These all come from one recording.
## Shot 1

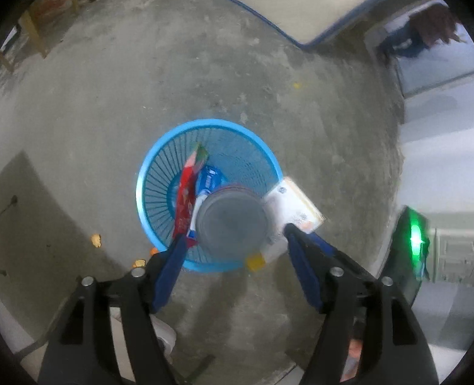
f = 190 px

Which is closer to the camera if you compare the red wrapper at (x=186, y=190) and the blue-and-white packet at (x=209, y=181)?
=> The red wrapper.
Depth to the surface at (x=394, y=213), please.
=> 33.1 inches.
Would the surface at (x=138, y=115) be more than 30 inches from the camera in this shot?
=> No.
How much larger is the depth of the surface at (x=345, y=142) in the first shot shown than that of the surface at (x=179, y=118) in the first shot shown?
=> 8.2 inches.
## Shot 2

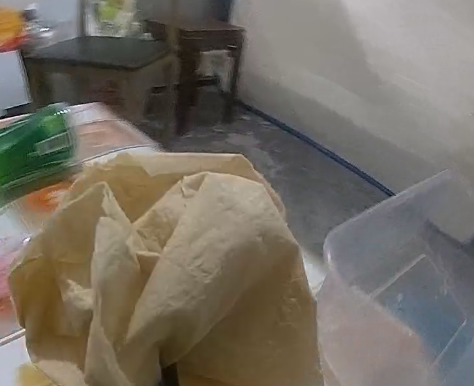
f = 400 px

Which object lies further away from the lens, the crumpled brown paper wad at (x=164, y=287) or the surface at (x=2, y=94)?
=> The surface at (x=2, y=94).
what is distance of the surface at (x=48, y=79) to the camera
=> 56.7 inches.
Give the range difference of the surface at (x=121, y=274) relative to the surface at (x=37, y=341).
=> -0.8 inches.
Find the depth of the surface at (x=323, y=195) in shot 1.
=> 24.5 inches.
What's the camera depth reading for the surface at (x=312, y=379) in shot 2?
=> 4.8 inches.
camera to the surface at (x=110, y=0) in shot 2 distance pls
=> 71.4 inches.
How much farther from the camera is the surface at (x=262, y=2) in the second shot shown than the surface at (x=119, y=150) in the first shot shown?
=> 51.8 inches.
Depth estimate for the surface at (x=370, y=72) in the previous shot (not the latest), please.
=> 35.5 inches.
